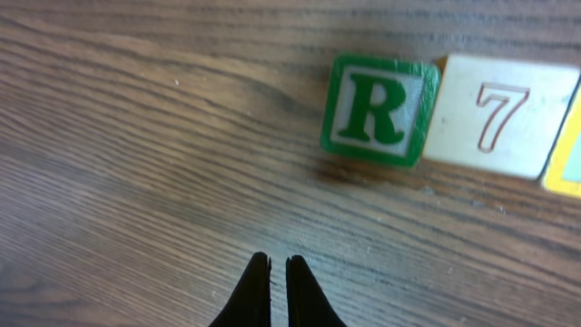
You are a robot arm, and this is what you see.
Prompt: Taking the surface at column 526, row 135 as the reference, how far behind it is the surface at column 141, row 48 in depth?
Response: Something like 2.3 inches.

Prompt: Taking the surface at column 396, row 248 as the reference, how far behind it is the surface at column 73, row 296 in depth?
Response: Something like 2.6 inches.

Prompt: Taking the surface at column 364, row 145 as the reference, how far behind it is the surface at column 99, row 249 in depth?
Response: Something like 3.3 inches.

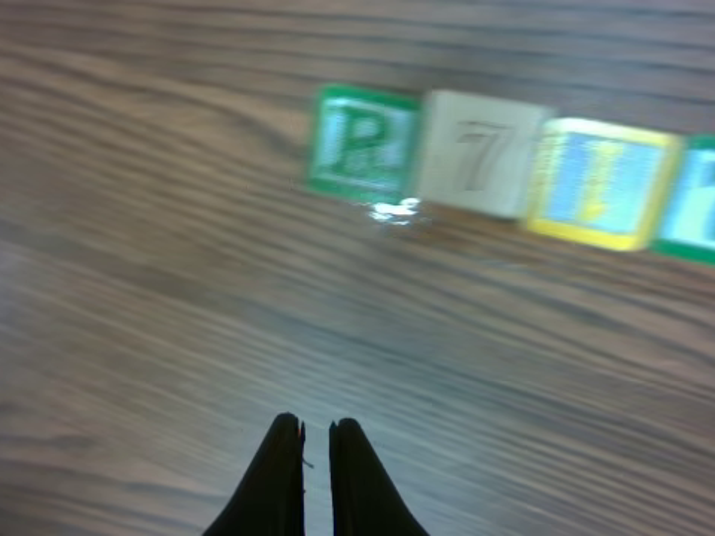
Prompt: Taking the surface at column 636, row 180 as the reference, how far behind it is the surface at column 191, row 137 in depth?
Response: Something like 2.0 inches.

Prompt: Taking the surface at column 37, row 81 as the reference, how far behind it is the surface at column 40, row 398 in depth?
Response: Something like 1.5 inches.

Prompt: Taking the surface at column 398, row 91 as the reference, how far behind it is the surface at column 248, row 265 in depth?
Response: Something like 1.0 inches.

